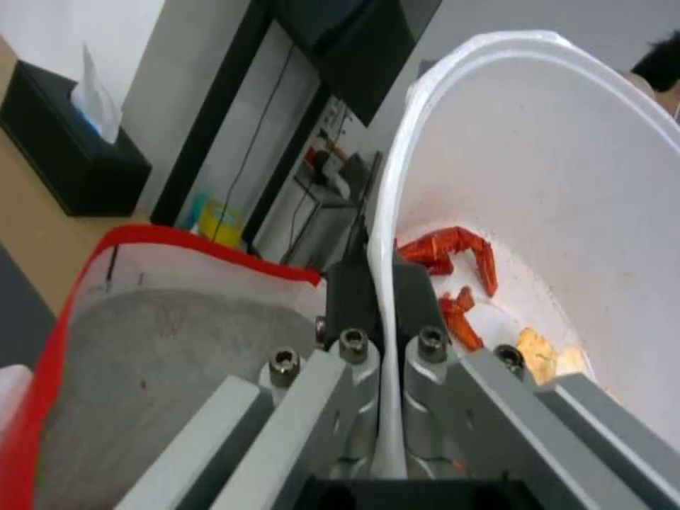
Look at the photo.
In this image, the depth of the spot at pixel x=563, y=273 is roughly 20.7 centimetres.
The range from the camera to the spot at pixel x=142, y=115 is 77.1 centimetres.
The spot at pixel x=146, y=51 is at a depth of 70.1 centimetres.
Along the camera's viewing axis, the spot at pixel x=52, y=297 is 45.1 centimetres out.
